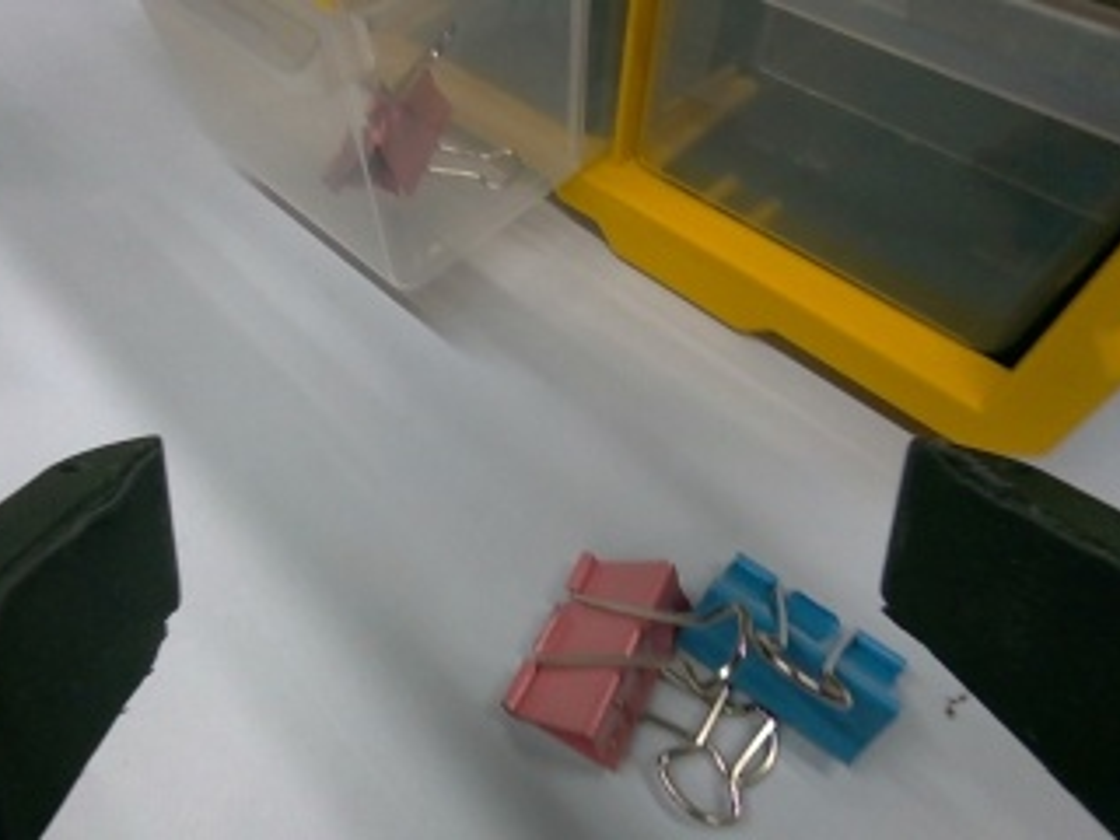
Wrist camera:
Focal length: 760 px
> Cutting away the image from the bottom up, is the blue clip seen at (817, 673) gone before the binder clip seen at (407, 127)?
yes
> Coming at the blue clip seen at (817, 673) from the same side as the binder clip seen at (407, 127): is that the left or right in the camera image?
left
> Turn the image a quarter turn anticlockwise: which of the binder clip seen at (407, 127) or the blue clip seen at (817, 673) is then nearer the left-hand edge?
the binder clip
> Which way would a fan aimed from the binder clip seen at (407, 127) at the blue clip seen at (817, 673) push the air, left or right as seen by the camera?
right
